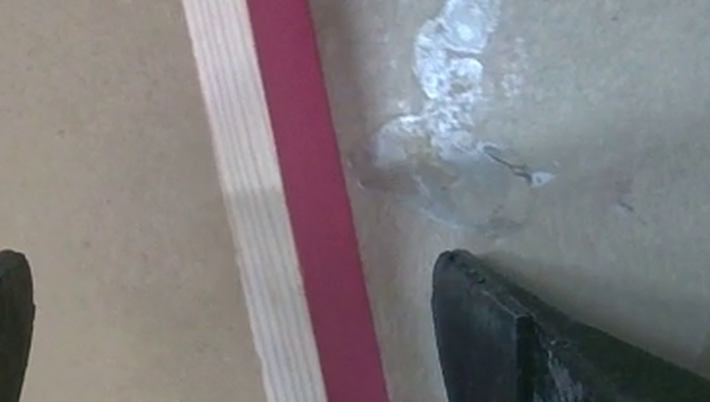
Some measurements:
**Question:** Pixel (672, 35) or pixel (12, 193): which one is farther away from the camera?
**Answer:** pixel (12, 193)

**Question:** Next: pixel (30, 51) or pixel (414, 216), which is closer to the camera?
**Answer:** pixel (414, 216)

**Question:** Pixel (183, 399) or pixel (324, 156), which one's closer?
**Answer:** pixel (324, 156)

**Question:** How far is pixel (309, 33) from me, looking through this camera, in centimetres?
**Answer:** 15.6 cm

